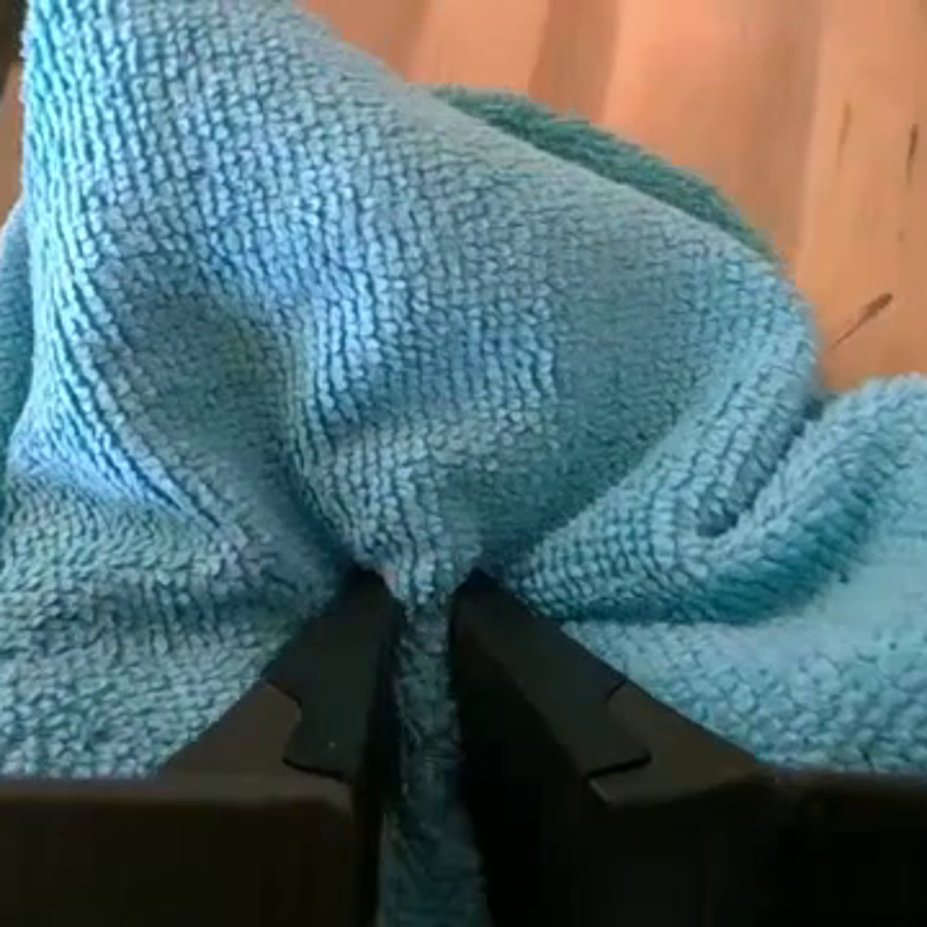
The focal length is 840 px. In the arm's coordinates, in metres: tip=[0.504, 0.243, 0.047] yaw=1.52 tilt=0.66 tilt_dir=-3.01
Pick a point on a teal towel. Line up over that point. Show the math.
Teal towel: pixel (369, 307)
Spot straight below the gripper: (438, 646)
Error right in the image ≈ -0.004 m
Error up in the image ≈ 0.032 m
Image right, in the arm's axes = (cos(yaw), sin(yaw)) = (cos(1.52), sin(1.52)) = (0.051, 0.999)
Image up, in the arm's axes = (-sin(yaw), cos(yaw)) = (-0.999, 0.051)
Move = error right · image right + error up · image up = -0.004 · (0.051, 0.999) + 0.032 · (-0.999, 0.051) = (-0.032, -0.002) m
Target = tip + move = (0.504, 0.243) + (-0.032, -0.002) = (0.472, 0.241) m
Length of the move = √((-0.032)² + (-0.002)²) = 0.032 m
Already lined up (within 0.02 m)? 0.032 ≥ 0.02, so no
